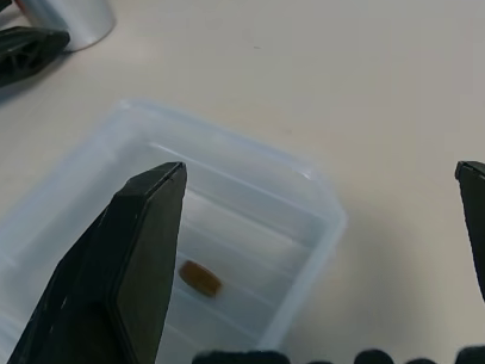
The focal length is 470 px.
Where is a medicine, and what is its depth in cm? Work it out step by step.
Pixel: (199, 279)
Edges: (181, 266), (219, 291)
Span in pixels = √((219 - 181)² + (291 - 266)²) = 45 px
Physical span ≈ 1.9 cm
Distance = focal length × physical span / span in pixels = 470 × 1.9 / 45 = 19.8 cm
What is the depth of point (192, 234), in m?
0.21
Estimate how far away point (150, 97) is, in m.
0.27
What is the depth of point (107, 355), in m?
0.08
